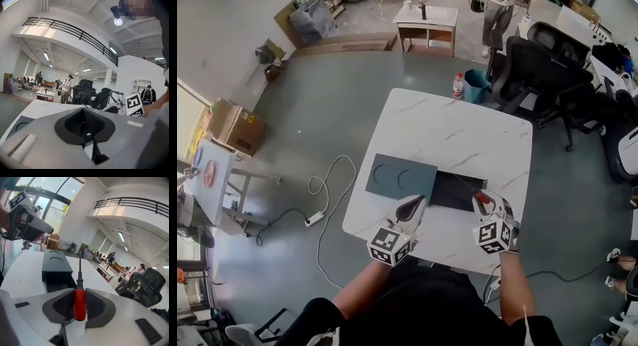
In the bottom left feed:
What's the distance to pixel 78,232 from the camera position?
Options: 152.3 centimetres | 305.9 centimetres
305.9 centimetres
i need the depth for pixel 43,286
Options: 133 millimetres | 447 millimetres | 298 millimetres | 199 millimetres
199 millimetres
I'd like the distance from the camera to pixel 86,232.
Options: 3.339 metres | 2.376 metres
3.339 metres
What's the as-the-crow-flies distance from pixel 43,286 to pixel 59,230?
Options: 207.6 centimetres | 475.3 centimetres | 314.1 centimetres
314.1 centimetres
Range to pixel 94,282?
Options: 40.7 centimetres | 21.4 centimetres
40.7 centimetres
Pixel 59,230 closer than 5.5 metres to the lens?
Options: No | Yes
Yes
